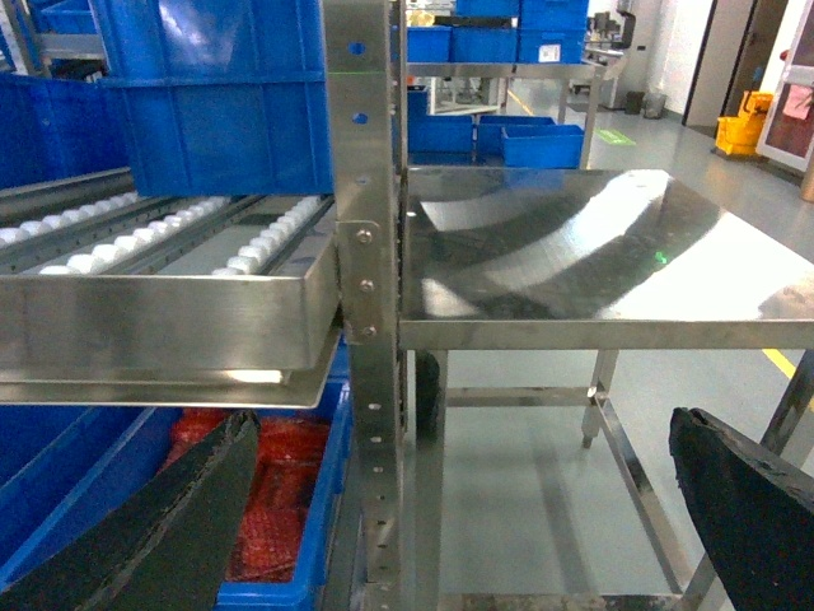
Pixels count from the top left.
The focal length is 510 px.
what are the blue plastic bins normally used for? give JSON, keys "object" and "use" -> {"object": "blue plastic bin", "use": "storing and carrying items"}
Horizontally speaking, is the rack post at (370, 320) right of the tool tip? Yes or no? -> No
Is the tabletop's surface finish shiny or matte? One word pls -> Shiny
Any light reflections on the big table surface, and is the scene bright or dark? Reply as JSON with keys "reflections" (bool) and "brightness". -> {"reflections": true, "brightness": "bright"}
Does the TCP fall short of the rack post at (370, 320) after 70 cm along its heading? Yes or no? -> No
